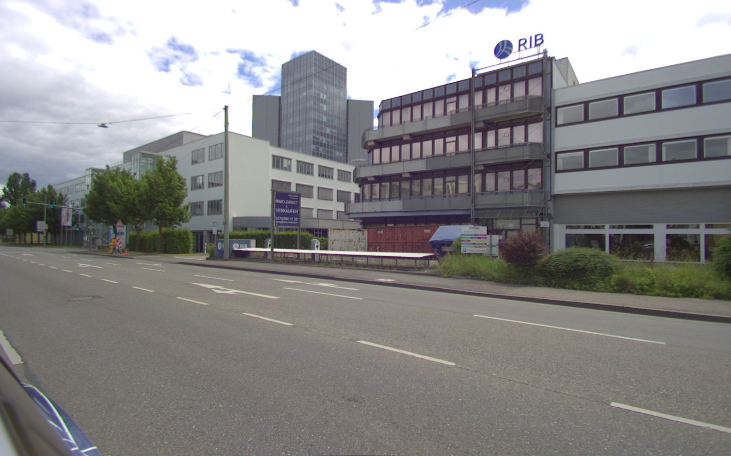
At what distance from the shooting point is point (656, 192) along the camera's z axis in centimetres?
2677

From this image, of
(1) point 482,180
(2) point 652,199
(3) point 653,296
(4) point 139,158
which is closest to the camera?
(3) point 653,296

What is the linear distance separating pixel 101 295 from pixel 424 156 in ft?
97.7

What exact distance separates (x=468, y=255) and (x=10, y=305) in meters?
13.5

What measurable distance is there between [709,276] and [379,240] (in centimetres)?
2211

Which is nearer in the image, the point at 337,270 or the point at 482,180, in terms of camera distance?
the point at 337,270

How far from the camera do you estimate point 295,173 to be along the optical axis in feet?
198

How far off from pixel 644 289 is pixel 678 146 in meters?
26.3

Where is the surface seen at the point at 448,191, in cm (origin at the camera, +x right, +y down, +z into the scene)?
(768, -329, 3512)

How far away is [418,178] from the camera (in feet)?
122

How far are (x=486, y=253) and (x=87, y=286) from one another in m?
13.2

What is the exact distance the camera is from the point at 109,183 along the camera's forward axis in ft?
143

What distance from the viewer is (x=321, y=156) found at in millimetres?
64873

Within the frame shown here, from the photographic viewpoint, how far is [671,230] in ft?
86.3

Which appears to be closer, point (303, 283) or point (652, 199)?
point (303, 283)

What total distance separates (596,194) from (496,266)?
66.1 ft

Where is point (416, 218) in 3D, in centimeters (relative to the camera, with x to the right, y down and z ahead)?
(510, -98, 3810)

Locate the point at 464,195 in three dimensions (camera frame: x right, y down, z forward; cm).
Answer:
(848, -270, 3263)

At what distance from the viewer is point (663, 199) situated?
26.5 meters

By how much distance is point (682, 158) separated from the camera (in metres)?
25.4

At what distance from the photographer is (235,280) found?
12679mm

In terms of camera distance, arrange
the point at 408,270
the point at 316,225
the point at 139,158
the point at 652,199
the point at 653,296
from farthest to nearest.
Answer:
the point at 139,158, the point at 316,225, the point at 652,199, the point at 408,270, the point at 653,296

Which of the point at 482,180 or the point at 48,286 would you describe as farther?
the point at 482,180
